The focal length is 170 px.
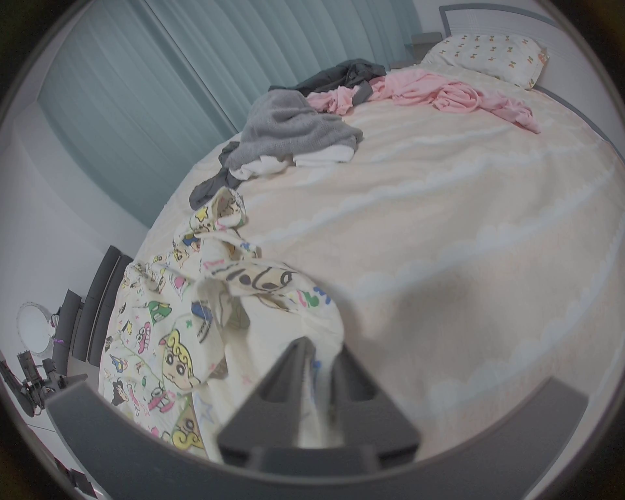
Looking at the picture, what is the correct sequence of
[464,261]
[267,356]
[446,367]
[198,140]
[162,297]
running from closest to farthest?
1. [446,367]
2. [464,261]
3. [267,356]
4. [162,297]
5. [198,140]

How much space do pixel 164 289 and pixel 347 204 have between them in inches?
10.57

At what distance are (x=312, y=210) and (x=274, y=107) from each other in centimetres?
20.6

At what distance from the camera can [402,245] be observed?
0.360 ft

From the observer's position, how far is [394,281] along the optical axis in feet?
0.33

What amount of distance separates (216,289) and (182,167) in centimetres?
174.1

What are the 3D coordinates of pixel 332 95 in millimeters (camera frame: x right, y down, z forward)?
(44, -338, 284)

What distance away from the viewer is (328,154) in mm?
199

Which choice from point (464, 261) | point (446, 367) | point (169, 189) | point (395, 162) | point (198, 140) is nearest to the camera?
point (446, 367)

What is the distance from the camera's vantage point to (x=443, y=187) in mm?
116

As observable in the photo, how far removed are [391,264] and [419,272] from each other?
1.9 centimetres

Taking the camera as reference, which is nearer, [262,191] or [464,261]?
[464,261]

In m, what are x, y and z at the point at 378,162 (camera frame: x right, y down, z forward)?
(0.073, -0.096, 0.165)

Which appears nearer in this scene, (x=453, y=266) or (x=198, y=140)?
(x=453, y=266)

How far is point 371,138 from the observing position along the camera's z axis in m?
0.21

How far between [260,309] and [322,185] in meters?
0.14

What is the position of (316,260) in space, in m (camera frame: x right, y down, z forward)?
(0.004, 0.008, 0.133)

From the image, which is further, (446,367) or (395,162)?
(395,162)

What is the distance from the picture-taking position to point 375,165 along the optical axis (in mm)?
164

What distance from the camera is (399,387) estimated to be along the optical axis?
0.07m

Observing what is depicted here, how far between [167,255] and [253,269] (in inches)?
12.27

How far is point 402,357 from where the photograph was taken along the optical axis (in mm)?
75

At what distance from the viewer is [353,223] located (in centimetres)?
13.8
